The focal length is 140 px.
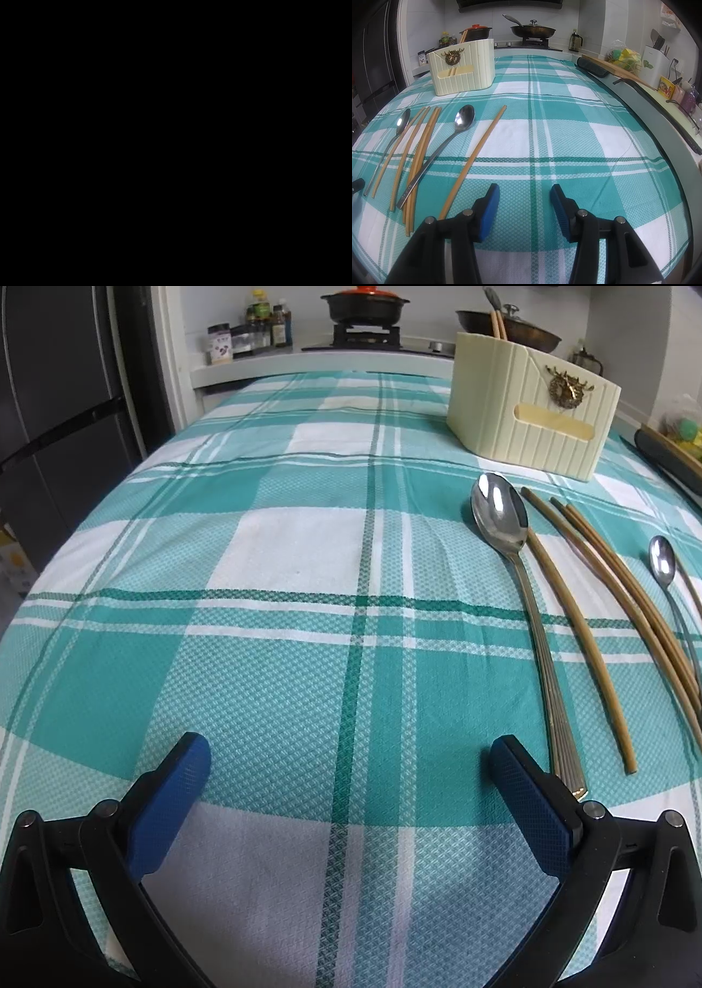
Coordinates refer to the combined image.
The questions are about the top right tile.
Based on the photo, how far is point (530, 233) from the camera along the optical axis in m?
0.097

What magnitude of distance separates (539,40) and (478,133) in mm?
910

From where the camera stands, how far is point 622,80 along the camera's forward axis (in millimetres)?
249

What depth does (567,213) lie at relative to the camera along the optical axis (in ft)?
0.245

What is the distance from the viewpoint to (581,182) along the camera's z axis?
13.0 centimetres

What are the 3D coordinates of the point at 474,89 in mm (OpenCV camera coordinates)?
(-118, -146, 280)

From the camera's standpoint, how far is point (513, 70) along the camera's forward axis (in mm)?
400

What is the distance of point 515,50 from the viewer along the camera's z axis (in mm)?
565

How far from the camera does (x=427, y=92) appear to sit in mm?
305

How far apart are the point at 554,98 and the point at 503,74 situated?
0.717ft

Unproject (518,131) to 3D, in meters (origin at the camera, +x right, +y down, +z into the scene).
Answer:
(-0.009, -0.027, 0.181)

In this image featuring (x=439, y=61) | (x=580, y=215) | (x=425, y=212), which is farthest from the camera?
(x=439, y=61)

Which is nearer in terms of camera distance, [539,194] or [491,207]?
[491,207]

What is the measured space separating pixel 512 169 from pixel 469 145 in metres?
0.067

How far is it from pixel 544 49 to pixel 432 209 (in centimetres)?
82.7

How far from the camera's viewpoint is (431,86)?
337mm

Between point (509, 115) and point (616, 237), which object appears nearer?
point (616, 237)
